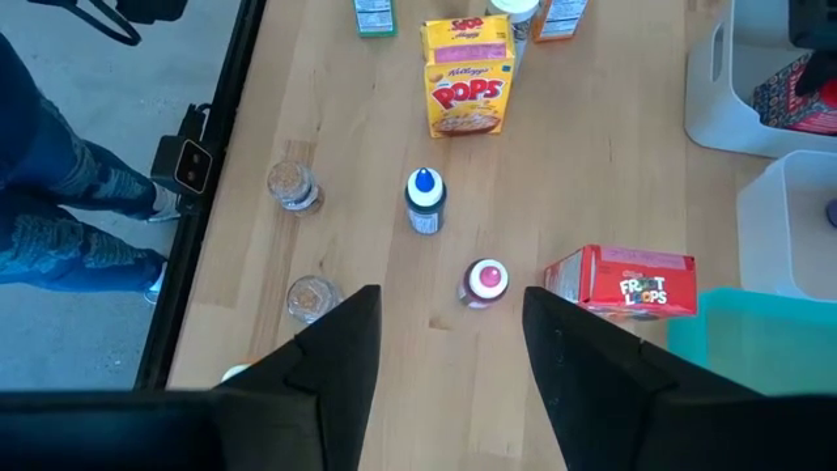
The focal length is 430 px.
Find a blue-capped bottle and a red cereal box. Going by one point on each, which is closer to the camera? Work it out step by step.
Blue-capped bottle: at (424, 196), depth ~ 32.7 cm
Red cereal box: at (621, 283), depth ~ 27.5 cm
Compare the depths: 27.5 < 32.7
Closer: red cereal box
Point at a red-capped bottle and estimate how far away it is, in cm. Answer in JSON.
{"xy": [487, 283], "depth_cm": 30.6}
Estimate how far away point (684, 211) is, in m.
0.41
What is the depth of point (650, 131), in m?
0.43
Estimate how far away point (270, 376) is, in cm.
6.2
